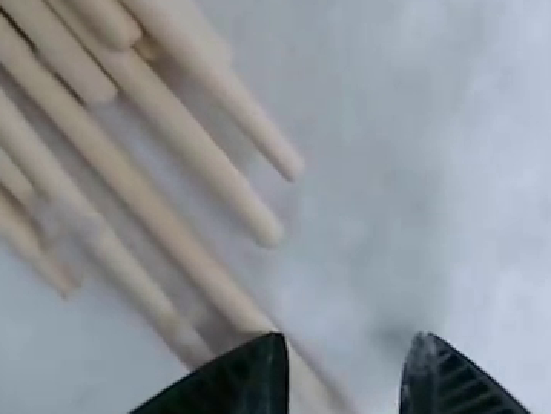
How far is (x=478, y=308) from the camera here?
0.141 metres

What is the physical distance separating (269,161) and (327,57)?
0.072 ft

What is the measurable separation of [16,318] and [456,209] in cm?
9.6

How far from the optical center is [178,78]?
12.8 centimetres

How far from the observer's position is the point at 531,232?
0.445ft

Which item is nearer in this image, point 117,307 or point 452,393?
point 452,393

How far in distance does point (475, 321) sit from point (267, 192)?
0.166 feet

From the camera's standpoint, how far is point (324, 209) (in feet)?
0.444

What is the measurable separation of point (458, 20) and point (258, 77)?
3.7 centimetres

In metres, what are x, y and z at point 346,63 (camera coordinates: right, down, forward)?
(0.013, -0.026, 0.127)

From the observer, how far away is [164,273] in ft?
0.468

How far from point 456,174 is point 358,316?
35 mm

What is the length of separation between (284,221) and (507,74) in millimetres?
49

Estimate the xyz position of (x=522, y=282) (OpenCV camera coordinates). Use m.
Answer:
(0.050, 0.015, 0.139)

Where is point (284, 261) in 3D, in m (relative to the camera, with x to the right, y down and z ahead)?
(0.002, 0.011, 0.139)

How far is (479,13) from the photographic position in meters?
0.123

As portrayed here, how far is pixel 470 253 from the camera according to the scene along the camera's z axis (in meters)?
0.137

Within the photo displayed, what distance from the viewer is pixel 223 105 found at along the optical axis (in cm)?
12.7

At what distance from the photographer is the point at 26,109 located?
13.4 centimetres
